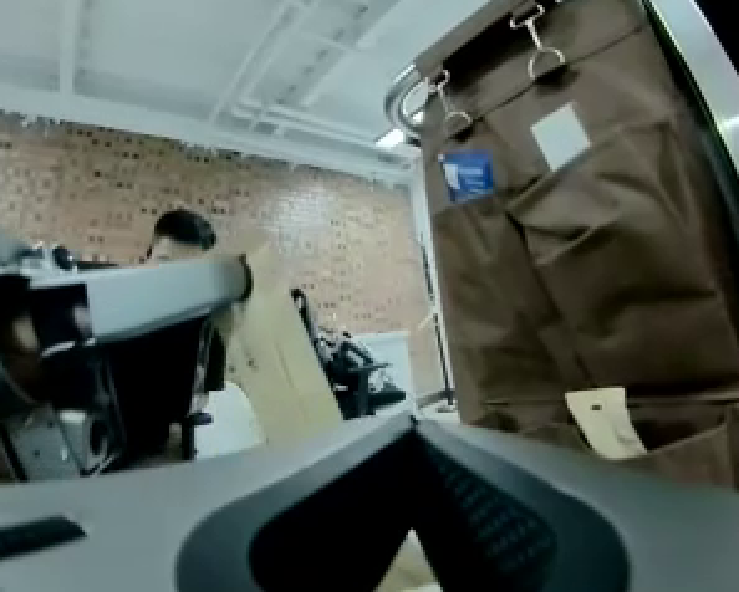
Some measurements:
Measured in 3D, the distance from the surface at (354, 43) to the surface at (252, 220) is 166 cm.
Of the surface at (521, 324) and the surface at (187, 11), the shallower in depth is the surface at (521, 324).
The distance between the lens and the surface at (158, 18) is 195 cm.
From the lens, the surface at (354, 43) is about 219 cm away.
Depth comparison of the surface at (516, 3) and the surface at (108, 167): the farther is the surface at (108, 167).
